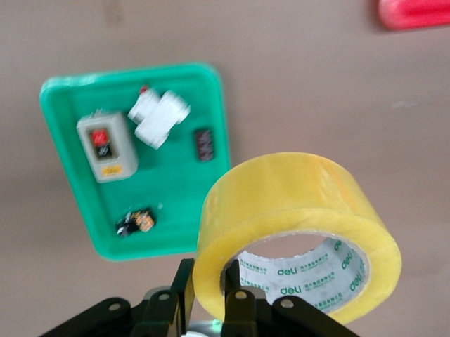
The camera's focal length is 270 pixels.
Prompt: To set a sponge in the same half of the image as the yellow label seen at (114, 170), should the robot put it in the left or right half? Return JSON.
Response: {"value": "left"}

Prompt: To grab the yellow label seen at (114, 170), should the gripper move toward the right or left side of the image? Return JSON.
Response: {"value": "left"}

